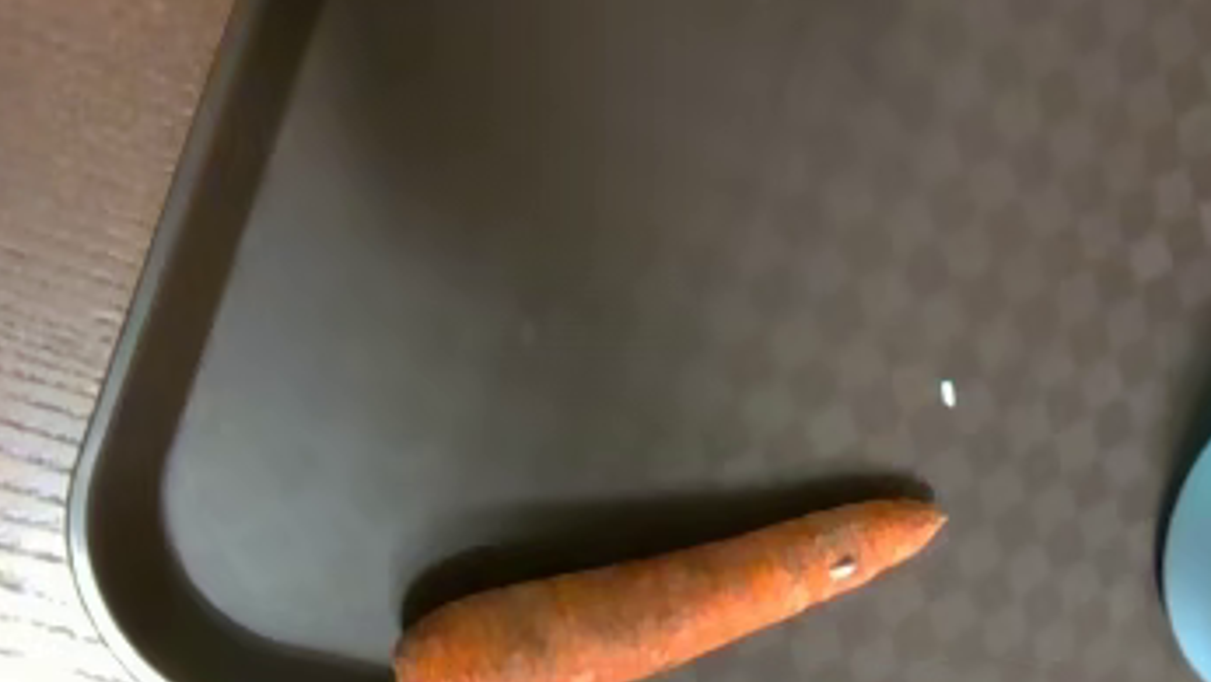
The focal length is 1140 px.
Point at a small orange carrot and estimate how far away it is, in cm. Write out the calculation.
Pixel: (526, 648)
Endpoints: (660, 557), (685, 663)
Apparent span = sqrt((685 - 660)^2 + (663 - 557)^2) = 109 px
Physical span ≈ 2.3 cm
Depth = focal length * physical span / apparent span = 1140 * 2.3 / 109 = 24.1 cm
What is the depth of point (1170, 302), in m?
0.304
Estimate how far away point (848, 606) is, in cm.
28.7
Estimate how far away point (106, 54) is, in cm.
21.0
